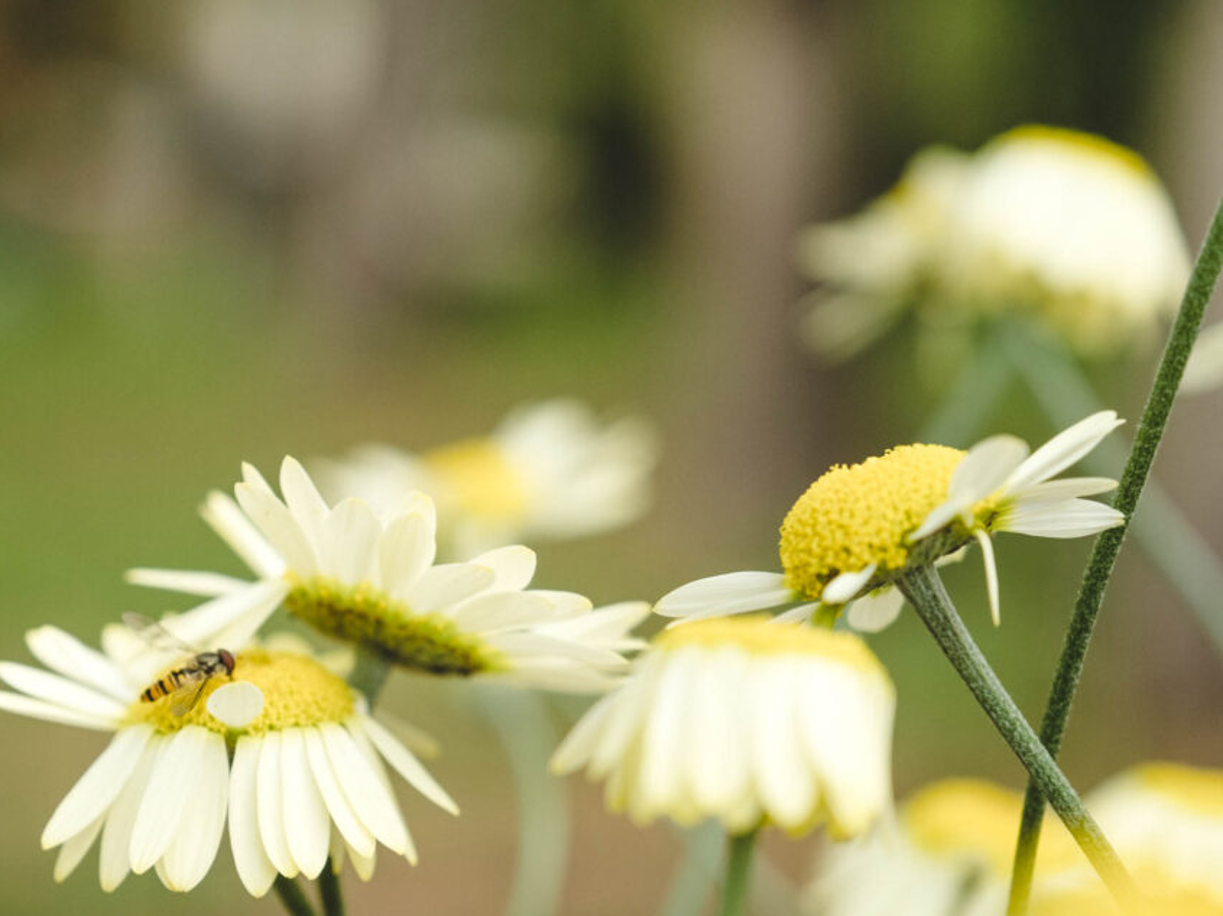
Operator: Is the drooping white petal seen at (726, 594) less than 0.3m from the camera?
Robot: Yes.
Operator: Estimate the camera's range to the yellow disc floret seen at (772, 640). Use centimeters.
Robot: 16.6cm.
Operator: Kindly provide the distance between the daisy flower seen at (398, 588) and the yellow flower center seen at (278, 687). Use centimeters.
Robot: 1.1cm.
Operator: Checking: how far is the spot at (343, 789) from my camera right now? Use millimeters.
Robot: 168mm.
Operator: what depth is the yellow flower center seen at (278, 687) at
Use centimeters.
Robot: 17.4cm.
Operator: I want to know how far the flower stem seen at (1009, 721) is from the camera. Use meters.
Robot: 0.153m.
